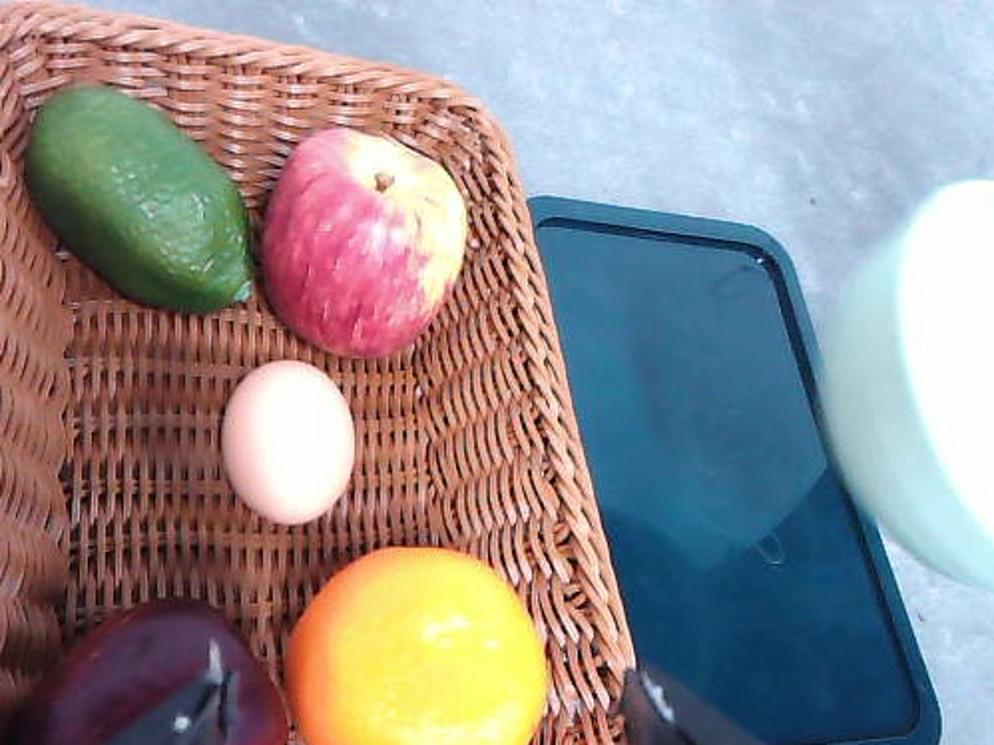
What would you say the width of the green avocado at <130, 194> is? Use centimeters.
roughly 5.5 cm
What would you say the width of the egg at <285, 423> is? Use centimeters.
roughly 4.2 cm
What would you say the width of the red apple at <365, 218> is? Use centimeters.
roughly 6.5 cm
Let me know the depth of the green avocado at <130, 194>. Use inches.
Close to 11.3 in.
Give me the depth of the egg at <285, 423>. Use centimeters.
Its depth is about 28.7 cm.
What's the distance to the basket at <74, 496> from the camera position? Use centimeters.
Estimated at 29.3 cm.
